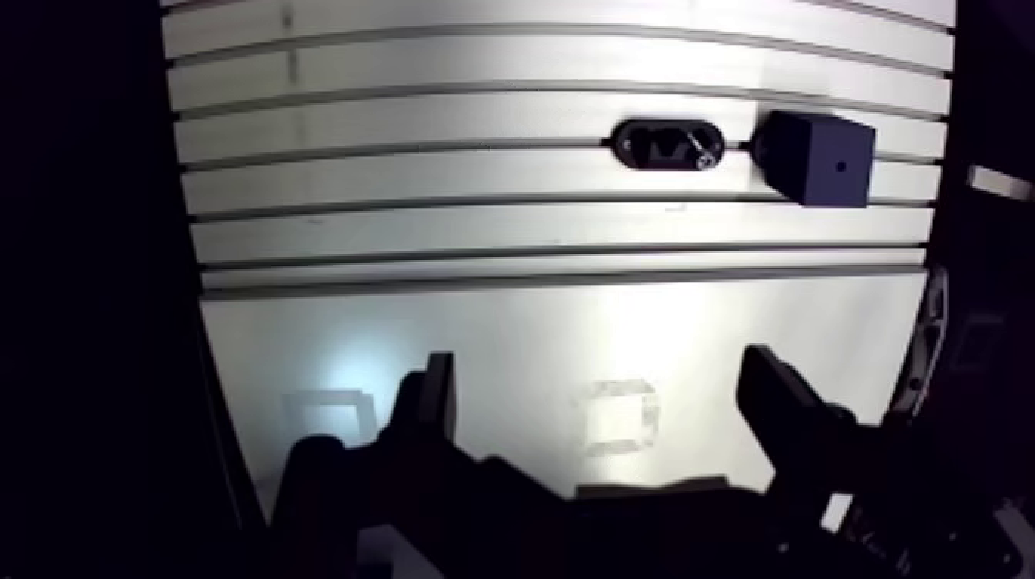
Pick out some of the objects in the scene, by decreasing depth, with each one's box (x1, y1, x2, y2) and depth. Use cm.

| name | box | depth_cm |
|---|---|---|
| black oval bracket | [610, 119, 725, 171] | 48.4 |
| dark purple box | [752, 111, 876, 208] | 43.8 |

